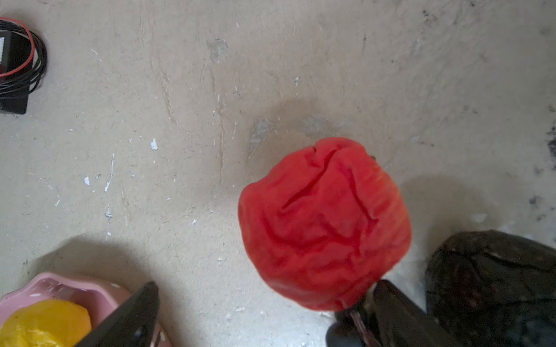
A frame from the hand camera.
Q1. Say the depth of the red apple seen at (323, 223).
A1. 87 mm

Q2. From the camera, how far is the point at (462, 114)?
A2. 140 mm

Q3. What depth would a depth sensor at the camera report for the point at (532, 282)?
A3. 90 mm

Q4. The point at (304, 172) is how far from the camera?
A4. 96 mm

